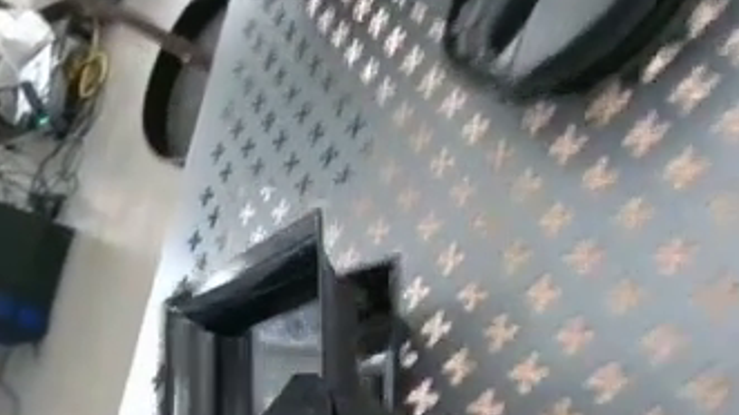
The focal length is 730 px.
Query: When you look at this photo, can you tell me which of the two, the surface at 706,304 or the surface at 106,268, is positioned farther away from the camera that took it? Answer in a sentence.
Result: Comparing the surface at 706,304 with the surface at 106,268, the object at greater depth is the surface at 106,268.
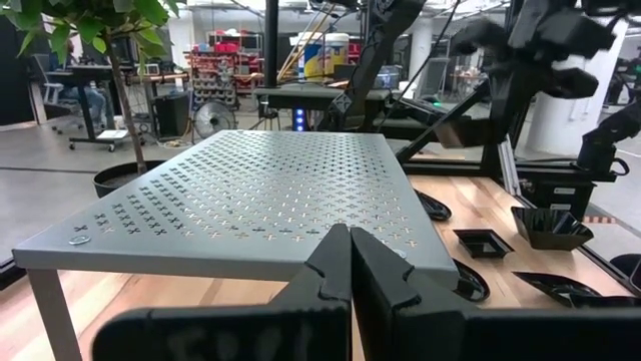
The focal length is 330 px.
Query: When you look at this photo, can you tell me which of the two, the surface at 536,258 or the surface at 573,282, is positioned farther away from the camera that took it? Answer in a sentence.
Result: Comparing the surface at 536,258 with the surface at 573,282, the object at greater depth is the surface at 536,258.
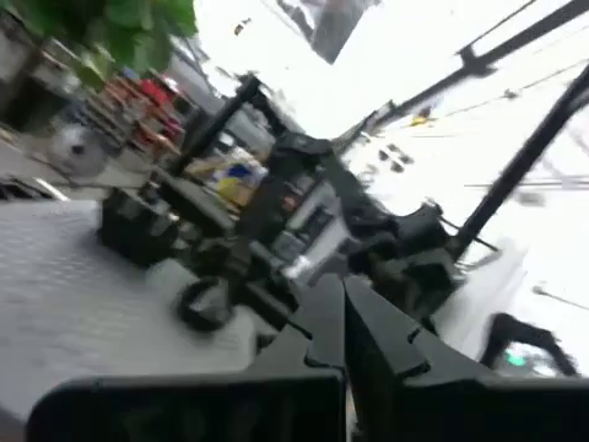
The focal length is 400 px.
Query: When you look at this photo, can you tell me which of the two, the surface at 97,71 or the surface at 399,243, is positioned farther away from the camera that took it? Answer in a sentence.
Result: Comparing the surface at 97,71 with the surface at 399,243, the object at greater depth is the surface at 399,243.
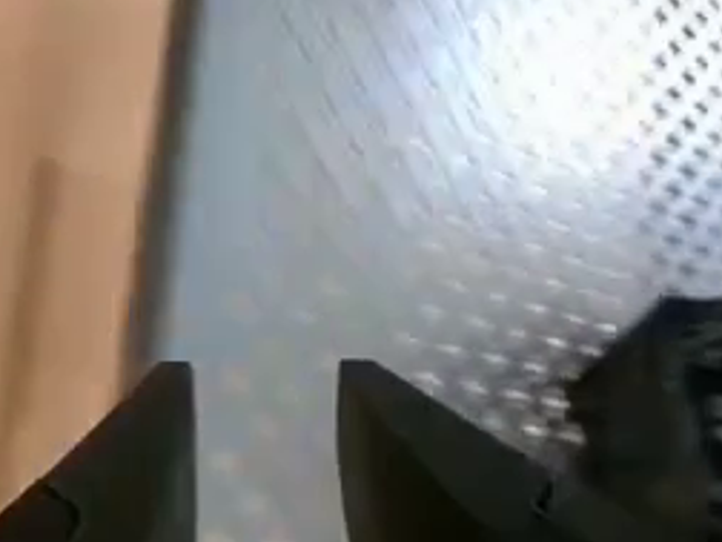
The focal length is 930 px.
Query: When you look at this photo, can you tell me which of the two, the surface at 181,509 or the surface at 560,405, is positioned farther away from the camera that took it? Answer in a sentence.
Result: Comparing the surface at 181,509 with the surface at 560,405, the object at greater depth is the surface at 560,405.
